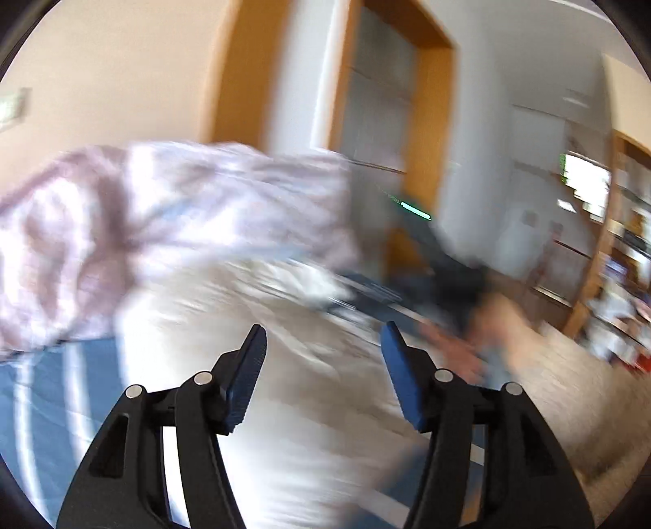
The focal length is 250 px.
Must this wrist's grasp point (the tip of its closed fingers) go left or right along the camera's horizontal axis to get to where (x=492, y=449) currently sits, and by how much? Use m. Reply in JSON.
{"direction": "right", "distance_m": 0.051}

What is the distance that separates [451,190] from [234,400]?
182.1 centimetres

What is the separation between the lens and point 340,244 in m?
0.693

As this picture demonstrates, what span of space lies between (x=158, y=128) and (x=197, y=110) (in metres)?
0.103

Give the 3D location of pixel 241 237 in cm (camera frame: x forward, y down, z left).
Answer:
(47.0, -5.2, 16.3)

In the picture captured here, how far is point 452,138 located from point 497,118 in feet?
3.813

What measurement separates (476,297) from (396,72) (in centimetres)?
168.0

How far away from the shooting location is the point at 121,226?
362 millimetres

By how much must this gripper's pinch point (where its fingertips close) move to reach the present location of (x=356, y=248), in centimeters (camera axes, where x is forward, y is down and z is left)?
(63.7, -8.3, -9.7)

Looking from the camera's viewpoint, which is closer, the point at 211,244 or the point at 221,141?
the point at 211,244

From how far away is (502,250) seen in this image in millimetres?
2526

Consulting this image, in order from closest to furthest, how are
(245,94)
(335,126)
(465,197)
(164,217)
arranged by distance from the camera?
(164,217) < (245,94) < (335,126) < (465,197)

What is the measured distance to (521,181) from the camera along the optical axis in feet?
7.041

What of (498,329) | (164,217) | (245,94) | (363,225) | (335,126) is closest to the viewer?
(498,329)

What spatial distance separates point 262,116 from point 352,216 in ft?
2.988

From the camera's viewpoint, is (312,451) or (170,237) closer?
(312,451)

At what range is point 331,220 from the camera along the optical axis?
0.659 m

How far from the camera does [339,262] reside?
2.260 ft

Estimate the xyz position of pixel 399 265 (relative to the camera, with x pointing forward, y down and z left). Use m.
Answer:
(1.637, 0.004, -0.502)

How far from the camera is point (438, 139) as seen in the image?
4.295 ft

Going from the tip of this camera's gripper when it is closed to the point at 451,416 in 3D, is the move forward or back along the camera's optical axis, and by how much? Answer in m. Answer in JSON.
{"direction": "back", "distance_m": 0.075}

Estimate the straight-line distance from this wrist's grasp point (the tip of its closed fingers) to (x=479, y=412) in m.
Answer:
0.088

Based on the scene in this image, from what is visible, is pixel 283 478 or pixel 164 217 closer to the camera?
pixel 283 478

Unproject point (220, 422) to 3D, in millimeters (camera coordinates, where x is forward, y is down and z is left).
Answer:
(60, 48, 32)

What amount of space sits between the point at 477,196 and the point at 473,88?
986mm

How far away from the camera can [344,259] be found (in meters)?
0.704

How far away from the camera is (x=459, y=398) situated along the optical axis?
0.203ft
